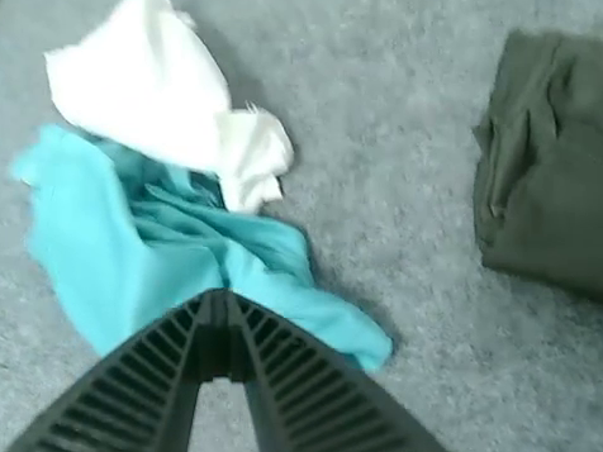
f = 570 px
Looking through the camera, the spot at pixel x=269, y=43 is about 39.2 cm away.
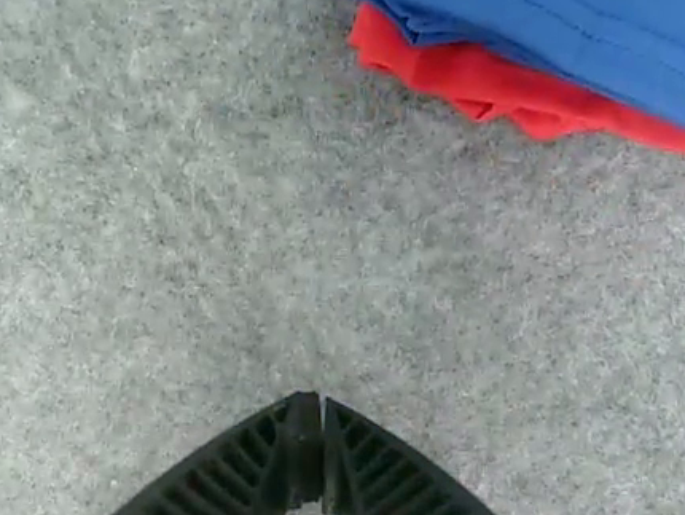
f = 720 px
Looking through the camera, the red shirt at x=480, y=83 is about 20.7 cm away.
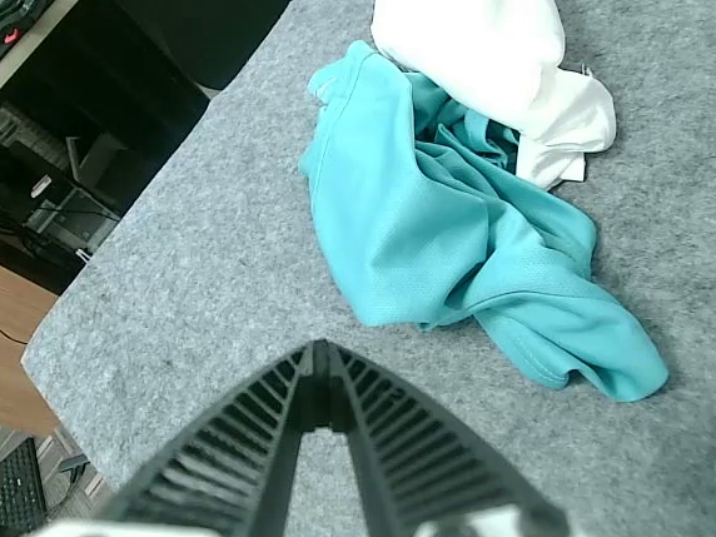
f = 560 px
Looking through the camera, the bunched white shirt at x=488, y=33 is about 29.4 cm away.
